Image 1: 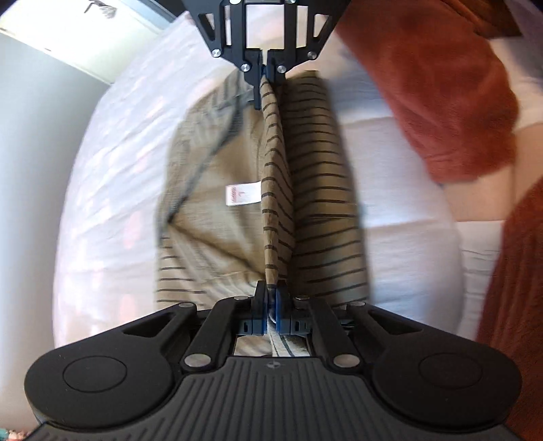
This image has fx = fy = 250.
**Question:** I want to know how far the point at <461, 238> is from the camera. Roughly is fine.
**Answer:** 141 mm

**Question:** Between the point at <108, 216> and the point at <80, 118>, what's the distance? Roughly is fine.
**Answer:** 1908 mm

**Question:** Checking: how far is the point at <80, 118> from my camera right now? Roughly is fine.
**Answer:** 1553 mm

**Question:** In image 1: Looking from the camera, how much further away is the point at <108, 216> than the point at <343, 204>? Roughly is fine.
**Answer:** 270 mm

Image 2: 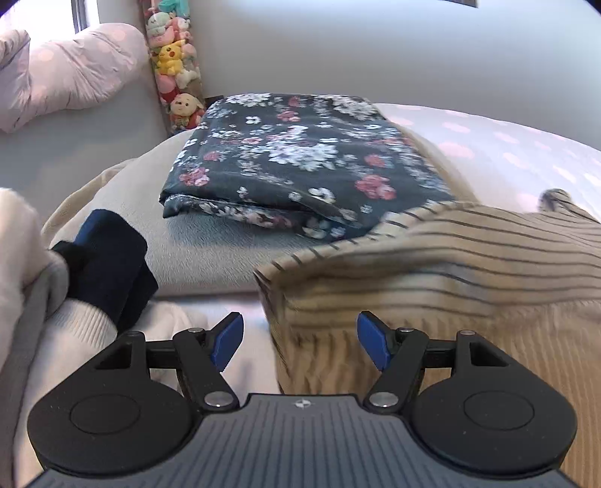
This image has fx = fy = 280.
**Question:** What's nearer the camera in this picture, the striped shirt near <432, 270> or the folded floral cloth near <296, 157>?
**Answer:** the striped shirt

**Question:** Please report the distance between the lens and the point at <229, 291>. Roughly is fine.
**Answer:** 229 mm

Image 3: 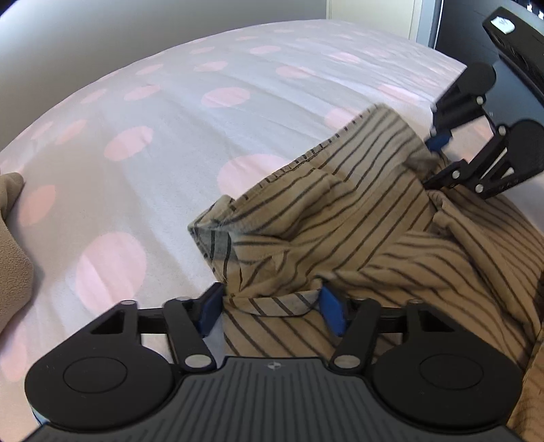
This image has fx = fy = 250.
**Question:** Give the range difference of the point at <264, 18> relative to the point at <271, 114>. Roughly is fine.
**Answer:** 1032 mm

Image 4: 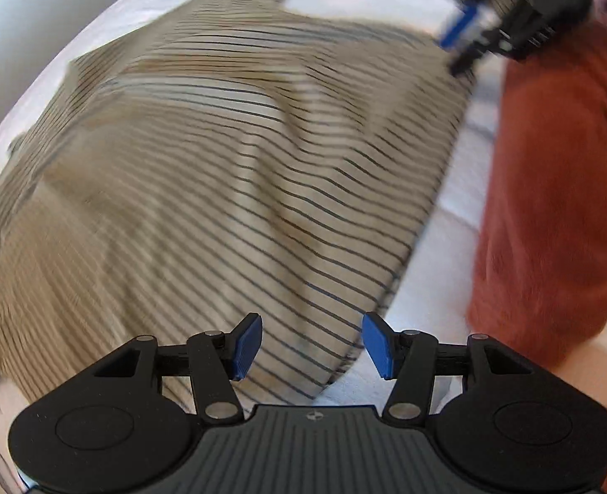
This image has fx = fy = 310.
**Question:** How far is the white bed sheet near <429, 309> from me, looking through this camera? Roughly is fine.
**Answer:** 194 mm

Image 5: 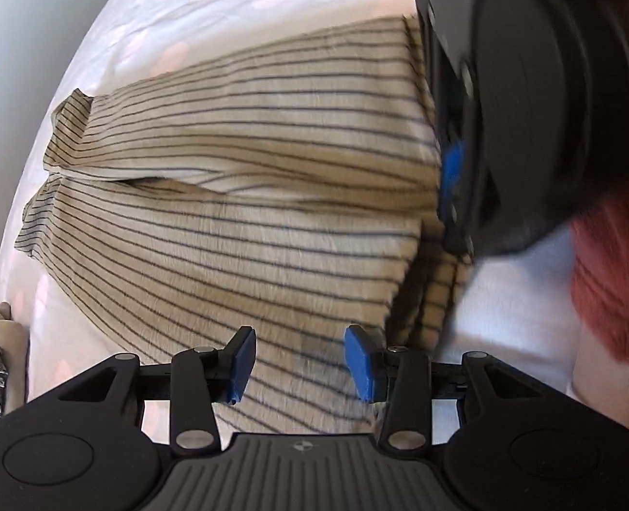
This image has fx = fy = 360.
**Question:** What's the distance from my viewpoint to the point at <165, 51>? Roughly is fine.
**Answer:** 367 mm

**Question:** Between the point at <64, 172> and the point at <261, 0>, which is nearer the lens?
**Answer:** the point at <261, 0>

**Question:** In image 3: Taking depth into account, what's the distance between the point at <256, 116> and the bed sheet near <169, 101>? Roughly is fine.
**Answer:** 158 mm

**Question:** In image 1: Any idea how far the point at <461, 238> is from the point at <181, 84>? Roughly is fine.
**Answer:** 506 mm

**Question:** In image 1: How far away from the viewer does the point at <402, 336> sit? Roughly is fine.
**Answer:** 64 mm

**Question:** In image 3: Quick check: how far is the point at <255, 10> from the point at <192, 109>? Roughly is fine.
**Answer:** 1601 mm

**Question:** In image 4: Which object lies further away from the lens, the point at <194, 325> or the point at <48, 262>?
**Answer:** the point at <48, 262>

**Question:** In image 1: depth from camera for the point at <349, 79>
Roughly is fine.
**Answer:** 215 mm

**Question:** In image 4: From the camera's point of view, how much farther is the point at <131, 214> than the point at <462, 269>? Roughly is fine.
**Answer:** 64 mm

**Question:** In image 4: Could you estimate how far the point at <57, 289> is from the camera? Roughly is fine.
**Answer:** 260 mm

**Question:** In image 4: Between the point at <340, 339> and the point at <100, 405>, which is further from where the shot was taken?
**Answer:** the point at <340, 339>

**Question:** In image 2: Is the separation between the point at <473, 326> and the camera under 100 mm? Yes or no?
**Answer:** no

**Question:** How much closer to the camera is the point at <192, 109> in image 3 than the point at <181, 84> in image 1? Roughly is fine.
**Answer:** 105 mm

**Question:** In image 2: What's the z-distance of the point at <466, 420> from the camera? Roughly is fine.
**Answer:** 48 mm

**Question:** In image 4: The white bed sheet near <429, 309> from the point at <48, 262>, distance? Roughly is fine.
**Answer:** 403 mm

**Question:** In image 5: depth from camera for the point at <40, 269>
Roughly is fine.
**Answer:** 443 mm

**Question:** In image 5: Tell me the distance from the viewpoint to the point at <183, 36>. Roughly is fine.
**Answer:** 348 mm

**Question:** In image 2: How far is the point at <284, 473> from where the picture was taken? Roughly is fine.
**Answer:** 40 mm

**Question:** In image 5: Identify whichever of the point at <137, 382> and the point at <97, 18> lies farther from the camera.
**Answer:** the point at <97, 18>

